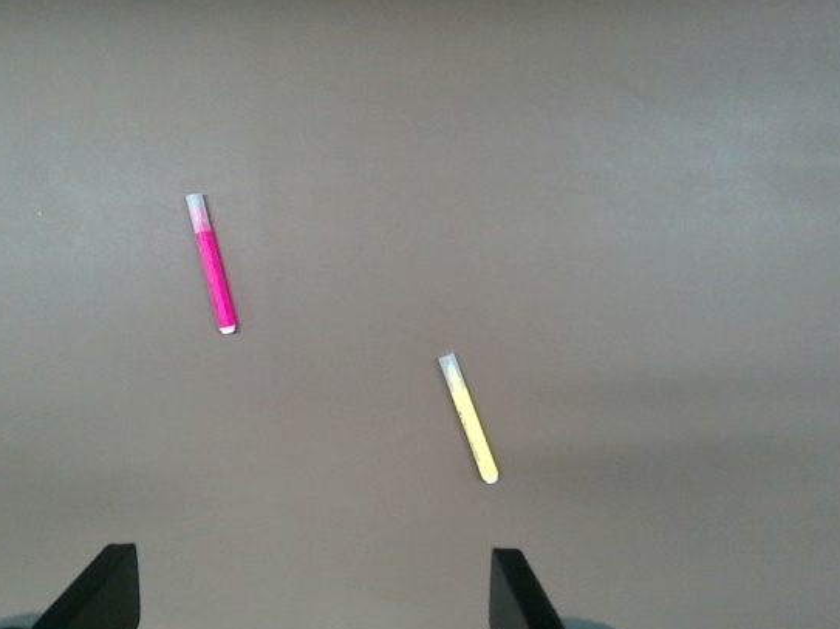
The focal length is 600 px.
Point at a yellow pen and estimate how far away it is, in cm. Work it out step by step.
Location: (450, 365)
Opposite edges: (445, 354), (492, 482)
Size in pixels = sqrt((492 - 445)^2 + (482 - 354)^2) = 136 px
True size: about 13.2 cm
Distance from the camera = focal length * true size / size in pixels = 600 * 13.2 / 136 = 58.2 cm
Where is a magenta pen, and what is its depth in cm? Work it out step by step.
Location: (217, 282)
Opposite edges: (193, 194), (229, 333)
Size in pixels = sqrt((229 - 193)^2 + (333 - 194)^2) = 144 px
True size: about 13.3 cm
Distance from the camera = focal length * true size / size in pixels = 600 * 13.3 / 144 = 55.4 cm
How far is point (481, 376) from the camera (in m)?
0.568
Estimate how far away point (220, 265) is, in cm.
56.3
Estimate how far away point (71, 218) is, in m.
0.565
